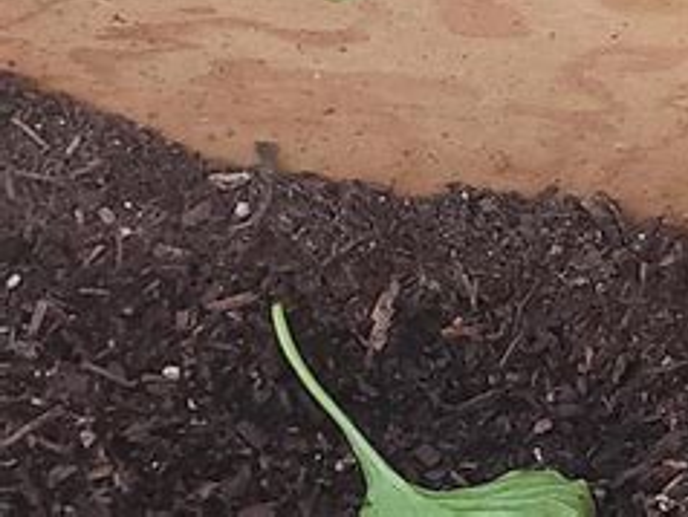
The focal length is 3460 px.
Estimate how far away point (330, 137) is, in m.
1.115
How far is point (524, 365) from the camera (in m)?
1.075
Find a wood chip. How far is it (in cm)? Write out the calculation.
Pixel: (383, 319)
Edge pixels: (368, 362), (394, 281)
Size in pixels = sqrt((394 - 368)^2 + (362 - 281)^2) = 85 px
Physical size: about 2.7 cm
Distance = focal length * physical size / size in pixels = 3460 * 2.7 / 85 = 109.9 cm
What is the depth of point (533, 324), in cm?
108.2
